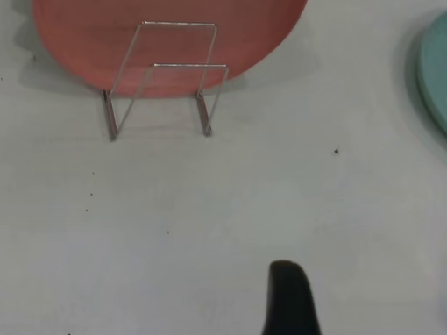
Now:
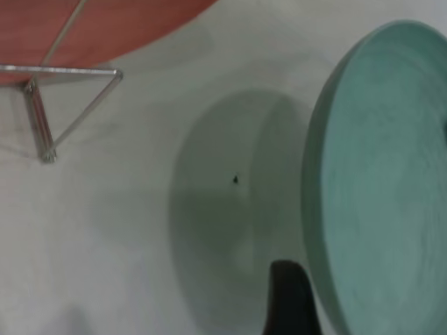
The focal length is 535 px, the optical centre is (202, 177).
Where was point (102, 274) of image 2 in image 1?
[239, 198]
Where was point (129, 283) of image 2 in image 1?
[256, 205]
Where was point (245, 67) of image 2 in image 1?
[346, 78]
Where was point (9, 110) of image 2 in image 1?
[187, 108]
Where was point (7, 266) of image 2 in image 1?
[186, 187]
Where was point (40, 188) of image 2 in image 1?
[204, 149]
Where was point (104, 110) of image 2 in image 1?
[242, 107]
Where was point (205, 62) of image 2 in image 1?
[313, 76]
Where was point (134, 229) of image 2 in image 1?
[260, 175]
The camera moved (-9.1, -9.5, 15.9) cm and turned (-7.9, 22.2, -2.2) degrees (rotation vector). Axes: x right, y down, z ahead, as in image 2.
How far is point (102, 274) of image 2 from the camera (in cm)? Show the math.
Same point in image 1: (239, 198)
Lens distortion: small
Corrected for the turn = (239, 198) rotated by (7.9, -22.2, 2.2) degrees = (26, 120)
Disparity in y = 120 - 274 = -154 px
Pixels from centre = 120 - 177 = -57 px
Depth = (focal length * move down - pixels from centre * move ahead) / disparity = (535 * (-9.5) - (-57) * 15.9) / (-154) = (-5082.5 - (-906.3)) / (-154) = -4176.2 / (-154) = 27.1 cm
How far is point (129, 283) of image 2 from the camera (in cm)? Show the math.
Same point in image 1: (256, 205)
Lens distortion: small
Corrected for the turn = (256, 205) rotated by (7.9, -22.2, 2.2) degrees = (44, 128)
Disparity in y = 128 - 283 = -155 px
Pixels from centre = 128 - 177 = -49 px
Depth = (focal length * move down - pixels from centre * move ahead) / disparity = (535 * (-9.5) - (-49) * 15.9) / (-155) = (-5082.5 - (-779.1)) / (-155) = -4303.4 / (-155) = 27.8 cm
